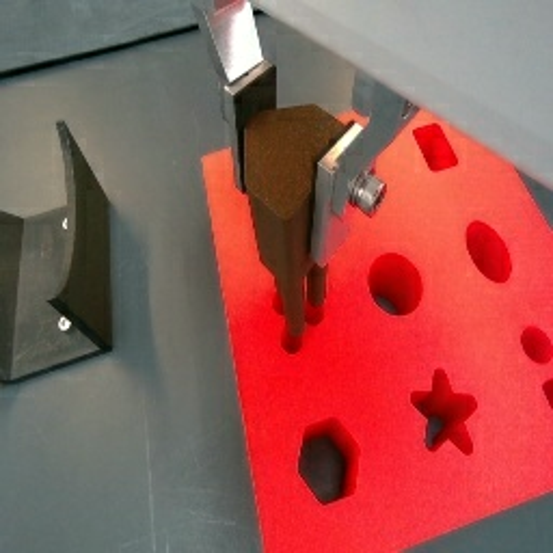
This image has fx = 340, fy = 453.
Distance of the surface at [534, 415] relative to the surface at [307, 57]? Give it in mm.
330
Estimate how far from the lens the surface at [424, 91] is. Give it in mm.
67
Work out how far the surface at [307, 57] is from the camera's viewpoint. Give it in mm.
381
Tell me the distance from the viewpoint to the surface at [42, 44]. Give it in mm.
391
